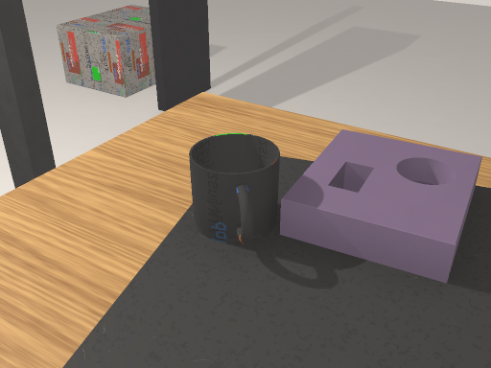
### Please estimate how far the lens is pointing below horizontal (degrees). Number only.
30

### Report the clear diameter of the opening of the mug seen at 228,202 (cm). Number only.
7

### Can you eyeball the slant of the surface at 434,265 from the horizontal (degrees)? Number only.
90

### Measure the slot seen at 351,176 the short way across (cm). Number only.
3

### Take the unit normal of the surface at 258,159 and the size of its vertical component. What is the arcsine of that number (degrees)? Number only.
1

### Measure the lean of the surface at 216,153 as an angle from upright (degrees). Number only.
1

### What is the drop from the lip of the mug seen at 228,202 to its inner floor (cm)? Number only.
7

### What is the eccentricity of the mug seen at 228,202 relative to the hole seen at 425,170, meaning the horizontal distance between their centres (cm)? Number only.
18

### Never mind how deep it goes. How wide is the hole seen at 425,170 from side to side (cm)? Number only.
5

